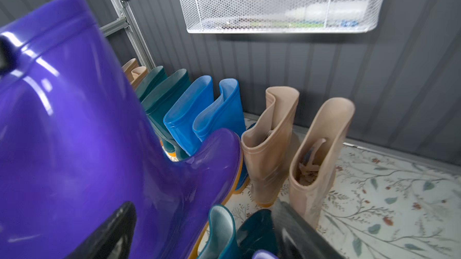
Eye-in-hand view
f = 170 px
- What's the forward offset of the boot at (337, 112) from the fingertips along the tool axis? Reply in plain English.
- Approximately 18.7 cm.
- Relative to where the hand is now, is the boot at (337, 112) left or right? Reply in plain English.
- I'm going with right.
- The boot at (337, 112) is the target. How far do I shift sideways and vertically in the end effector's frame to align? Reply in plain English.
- Shift 20.6 cm to the right and 3.4 cm down.
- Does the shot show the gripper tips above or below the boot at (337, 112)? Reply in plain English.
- The gripper tips appear below the boot at (337, 112) in the shot.
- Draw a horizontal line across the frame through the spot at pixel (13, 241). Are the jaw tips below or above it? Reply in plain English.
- The jaw tips appear above the spot at pixel (13, 241) in the frame.
